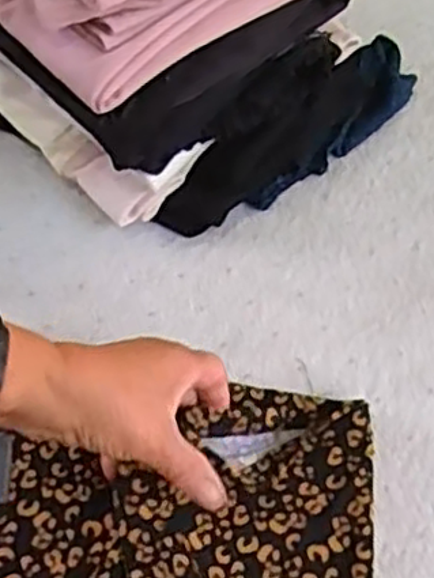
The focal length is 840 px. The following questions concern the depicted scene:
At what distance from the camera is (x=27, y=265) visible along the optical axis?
23.77 inches

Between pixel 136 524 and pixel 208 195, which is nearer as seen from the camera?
pixel 136 524

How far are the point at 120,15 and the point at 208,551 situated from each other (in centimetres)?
31.7

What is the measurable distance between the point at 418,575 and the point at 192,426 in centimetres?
15.2

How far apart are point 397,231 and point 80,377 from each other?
0.987ft

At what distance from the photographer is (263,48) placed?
1.823 ft

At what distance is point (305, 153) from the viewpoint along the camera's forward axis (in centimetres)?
65.7

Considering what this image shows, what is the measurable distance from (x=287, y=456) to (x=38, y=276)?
0.709 feet

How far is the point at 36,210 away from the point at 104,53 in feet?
0.52

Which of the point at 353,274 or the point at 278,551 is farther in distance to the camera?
the point at 353,274

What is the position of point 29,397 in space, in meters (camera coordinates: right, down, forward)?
(-0.087, 0.049, 0.407)

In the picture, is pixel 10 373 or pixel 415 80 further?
pixel 415 80

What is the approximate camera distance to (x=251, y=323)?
22.92 inches

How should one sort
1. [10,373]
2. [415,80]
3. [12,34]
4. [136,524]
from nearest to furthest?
1. [10,373]
2. [136,524]
3. [12,34]
4. [415,80]

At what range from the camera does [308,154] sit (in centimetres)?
65.9

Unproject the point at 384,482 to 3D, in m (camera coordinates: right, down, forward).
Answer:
(0.102, 0.116, 0.514)

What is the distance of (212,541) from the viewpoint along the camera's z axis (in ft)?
1.62

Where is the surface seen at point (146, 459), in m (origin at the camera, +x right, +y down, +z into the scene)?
(-0.035, 0.085, 0.444)

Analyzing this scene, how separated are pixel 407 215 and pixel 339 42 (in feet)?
0.47

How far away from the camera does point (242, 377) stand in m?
0.55

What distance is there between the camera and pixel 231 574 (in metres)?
0.49

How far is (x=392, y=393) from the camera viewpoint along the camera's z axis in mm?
549

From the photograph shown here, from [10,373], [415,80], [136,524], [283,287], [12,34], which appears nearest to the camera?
[10,373]
